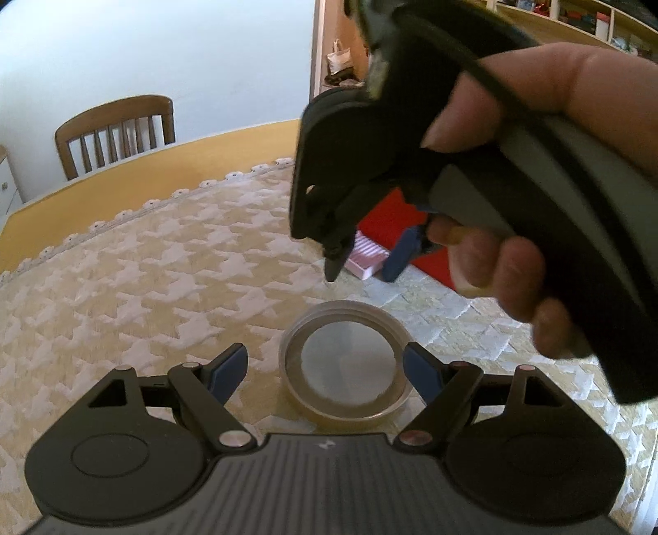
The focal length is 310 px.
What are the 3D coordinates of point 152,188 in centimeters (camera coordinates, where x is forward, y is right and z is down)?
(32.3, -21.2, -10.5)

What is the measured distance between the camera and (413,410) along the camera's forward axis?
6.19 inches

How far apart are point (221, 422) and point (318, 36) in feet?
10.739

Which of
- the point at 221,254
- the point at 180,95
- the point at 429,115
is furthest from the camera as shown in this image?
the point at 180,95

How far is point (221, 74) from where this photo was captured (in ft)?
3.074

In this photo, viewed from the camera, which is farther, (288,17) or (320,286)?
(288,17)

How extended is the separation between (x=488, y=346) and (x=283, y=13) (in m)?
1.337

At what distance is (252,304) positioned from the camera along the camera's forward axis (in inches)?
8.33

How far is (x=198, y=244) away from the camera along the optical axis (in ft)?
0.833

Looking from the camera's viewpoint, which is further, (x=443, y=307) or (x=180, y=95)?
(x=180, y=95)

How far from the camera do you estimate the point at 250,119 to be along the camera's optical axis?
45.19 inches

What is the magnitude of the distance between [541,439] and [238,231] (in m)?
0.266

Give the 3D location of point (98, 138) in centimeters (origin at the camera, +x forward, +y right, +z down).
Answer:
(75.4, -77.3, -46.2)

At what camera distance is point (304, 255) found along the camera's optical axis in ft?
0.830

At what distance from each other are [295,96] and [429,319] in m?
1.314

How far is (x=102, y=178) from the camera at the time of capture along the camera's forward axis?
1.130ft

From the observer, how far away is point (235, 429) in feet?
0.205
